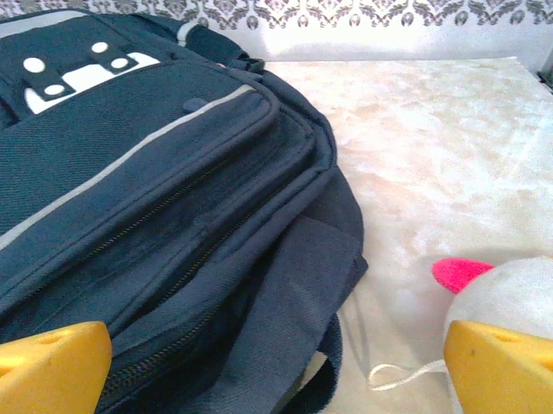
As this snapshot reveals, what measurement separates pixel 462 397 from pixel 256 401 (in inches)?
2.53

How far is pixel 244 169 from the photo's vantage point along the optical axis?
17.8cm

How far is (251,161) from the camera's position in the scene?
0.595 feet

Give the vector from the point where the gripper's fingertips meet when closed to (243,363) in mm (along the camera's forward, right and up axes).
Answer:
(30, -13, -20)

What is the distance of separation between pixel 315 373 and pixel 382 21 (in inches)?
15.33

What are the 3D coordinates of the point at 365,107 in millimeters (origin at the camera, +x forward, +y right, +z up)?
(335, 87, 102)

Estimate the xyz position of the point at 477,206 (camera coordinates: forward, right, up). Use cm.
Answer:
(23.8, 14.2, 0.3)

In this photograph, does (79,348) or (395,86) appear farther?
(395,86)

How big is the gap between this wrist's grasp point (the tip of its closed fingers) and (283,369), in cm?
3.6

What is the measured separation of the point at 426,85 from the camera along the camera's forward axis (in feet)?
1.185

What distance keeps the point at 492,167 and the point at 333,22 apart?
9.83 inches

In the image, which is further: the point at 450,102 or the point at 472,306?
the point at 450,102

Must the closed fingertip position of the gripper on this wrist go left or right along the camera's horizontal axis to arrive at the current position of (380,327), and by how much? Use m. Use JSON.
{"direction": "right", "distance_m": 0.055}

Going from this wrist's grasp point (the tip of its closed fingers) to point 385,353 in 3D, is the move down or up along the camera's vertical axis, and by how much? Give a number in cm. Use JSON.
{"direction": "down", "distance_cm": 3.7}

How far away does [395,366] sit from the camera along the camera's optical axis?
16.6 cm

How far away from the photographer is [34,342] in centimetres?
7.6

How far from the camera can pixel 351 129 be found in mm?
310

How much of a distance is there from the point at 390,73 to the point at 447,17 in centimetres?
9.1

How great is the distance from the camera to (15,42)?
11.78 inches

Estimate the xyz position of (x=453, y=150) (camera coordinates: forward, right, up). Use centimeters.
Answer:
(28.3, 14.8, 5.1)

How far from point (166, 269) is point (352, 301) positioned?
0.106 metres

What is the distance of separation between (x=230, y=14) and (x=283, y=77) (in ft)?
0.331

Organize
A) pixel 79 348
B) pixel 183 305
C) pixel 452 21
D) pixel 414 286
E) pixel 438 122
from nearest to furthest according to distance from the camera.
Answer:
1. pixel 79 348
2. pixel 183 305
3. pixel 414 286
4. pixel 438 122
5. pixel 452 21

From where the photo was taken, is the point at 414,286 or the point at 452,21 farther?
the point at 452,21

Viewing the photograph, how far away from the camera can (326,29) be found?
40.2 cm

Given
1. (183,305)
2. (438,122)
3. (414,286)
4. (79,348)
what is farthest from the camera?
(438,122)

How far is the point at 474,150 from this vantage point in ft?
0.924
